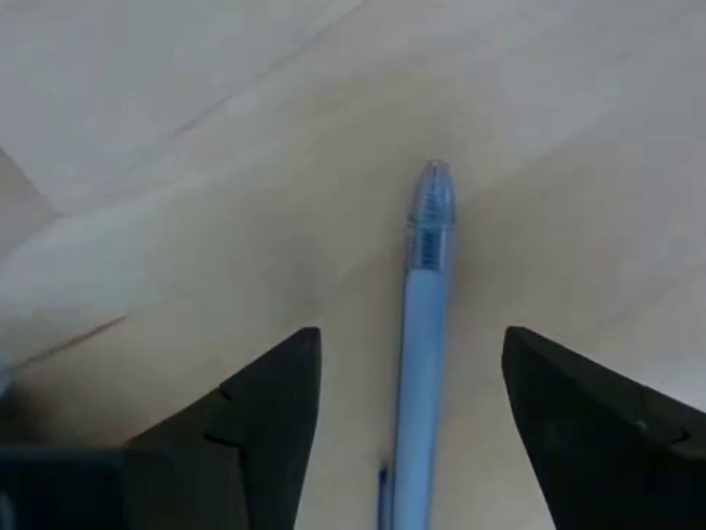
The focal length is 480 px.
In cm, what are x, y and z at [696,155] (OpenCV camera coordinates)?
(8.2, -2.6, 11.0)

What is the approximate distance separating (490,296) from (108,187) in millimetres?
95

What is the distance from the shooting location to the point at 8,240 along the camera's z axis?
0.113 m

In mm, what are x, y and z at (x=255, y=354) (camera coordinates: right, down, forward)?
(-25, 23, 123)

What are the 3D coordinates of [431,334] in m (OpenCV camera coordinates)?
(0.019, 0.017, 0.113)

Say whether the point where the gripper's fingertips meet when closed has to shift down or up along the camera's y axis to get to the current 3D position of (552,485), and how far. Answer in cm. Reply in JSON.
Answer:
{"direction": "down", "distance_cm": 1.8}

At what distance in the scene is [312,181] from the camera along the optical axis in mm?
110

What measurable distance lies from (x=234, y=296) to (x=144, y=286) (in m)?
0.022

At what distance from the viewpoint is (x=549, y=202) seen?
0.113 metres

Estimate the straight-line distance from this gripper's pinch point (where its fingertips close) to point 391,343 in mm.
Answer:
14

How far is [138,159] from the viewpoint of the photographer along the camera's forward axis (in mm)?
108

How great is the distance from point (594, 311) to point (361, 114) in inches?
3.06

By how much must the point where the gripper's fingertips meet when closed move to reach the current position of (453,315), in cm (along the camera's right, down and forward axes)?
(1.3, -0.7, 1.2)

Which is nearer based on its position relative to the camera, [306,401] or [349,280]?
[306,401]

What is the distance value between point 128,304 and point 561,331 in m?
0.110

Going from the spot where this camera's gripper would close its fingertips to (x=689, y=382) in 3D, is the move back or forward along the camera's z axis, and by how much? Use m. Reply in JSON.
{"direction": "forward", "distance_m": 0.020}

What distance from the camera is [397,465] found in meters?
0.125

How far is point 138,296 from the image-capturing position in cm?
11.7

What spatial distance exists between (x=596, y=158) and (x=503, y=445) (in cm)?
8.1

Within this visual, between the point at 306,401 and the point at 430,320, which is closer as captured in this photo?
the point at 306,401

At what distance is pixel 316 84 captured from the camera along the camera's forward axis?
10.4cm

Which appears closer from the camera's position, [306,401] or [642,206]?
[306,401]

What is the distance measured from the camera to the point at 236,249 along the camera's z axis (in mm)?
115

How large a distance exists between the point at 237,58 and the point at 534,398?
91 mm

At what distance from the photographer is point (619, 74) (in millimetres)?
105
